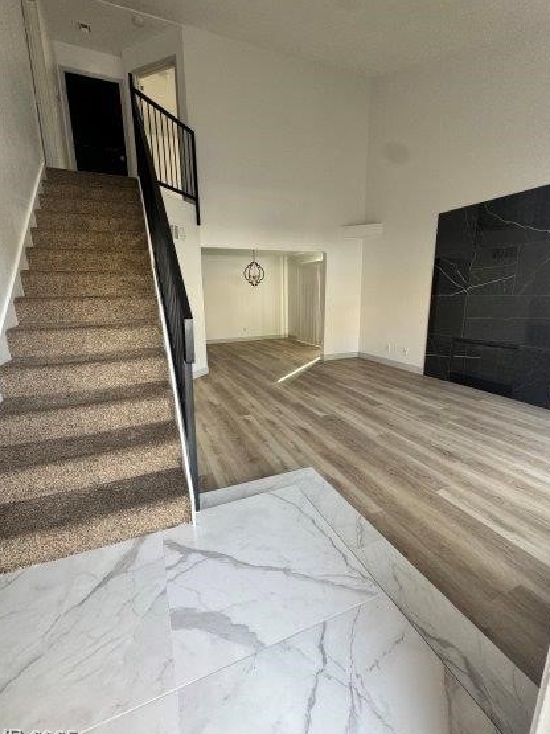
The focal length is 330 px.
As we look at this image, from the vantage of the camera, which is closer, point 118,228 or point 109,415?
point 109,415

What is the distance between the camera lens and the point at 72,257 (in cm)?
298

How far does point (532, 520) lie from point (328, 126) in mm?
6058

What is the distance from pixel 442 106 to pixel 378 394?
13.6 ft

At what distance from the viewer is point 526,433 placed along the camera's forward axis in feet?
10.6

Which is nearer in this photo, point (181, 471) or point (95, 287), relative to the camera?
point (181, 471)

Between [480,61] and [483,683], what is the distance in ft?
19.8

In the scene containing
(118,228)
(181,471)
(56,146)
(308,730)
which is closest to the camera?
(308,730)

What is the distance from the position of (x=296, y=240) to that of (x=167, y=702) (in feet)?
18.3

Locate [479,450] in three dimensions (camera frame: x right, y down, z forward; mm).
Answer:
(1795, 730, 2891)

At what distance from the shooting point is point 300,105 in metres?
5.11

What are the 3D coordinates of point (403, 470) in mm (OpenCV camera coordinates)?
(1004, 803, 2562)

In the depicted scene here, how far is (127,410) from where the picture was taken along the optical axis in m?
2.15

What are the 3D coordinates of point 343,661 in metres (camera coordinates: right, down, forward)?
(0.25, 1.10, 1.23)

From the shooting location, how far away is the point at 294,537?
1.83 m

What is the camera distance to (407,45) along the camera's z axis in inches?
171

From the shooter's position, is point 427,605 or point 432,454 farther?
point 432,454

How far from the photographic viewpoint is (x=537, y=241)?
378cm

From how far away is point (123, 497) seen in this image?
186 cm

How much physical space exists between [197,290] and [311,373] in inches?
88.2

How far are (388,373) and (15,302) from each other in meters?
4.90

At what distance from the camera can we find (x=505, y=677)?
1.20 metres

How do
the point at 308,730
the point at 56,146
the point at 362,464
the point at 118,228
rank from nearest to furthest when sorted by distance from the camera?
the point at 308,730, the point at 362,464, the point at 118,228, the point at 56,146
